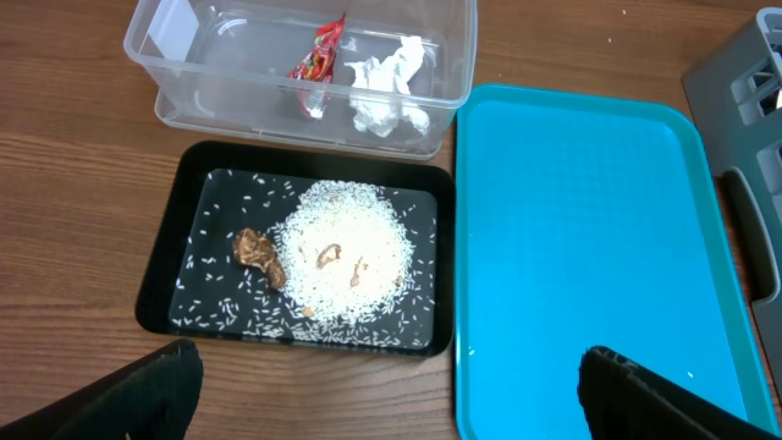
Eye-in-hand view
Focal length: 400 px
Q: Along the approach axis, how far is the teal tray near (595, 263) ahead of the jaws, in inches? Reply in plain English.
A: The remaining forward travel before the fingers are even with the teal tray near (595, 263) is 11.3 inches.
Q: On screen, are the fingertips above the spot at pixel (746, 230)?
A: No.
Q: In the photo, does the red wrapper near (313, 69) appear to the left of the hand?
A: yes
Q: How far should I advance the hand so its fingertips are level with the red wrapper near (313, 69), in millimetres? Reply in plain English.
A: Counting only the direction the gripper points, the red wrapper near (313, 69) is ahead of the jaw tips by 380 millimetres.
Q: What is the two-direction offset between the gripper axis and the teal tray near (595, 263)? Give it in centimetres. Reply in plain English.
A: The sideways and vertical offset from the gripper's axis to the teal tray near (595, 263) is 21.6 centimetres to the right and 15.3 centimetres down.
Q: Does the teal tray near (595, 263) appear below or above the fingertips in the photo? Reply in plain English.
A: In the photo, the teal tray near (595, 263) is above the fingertips.
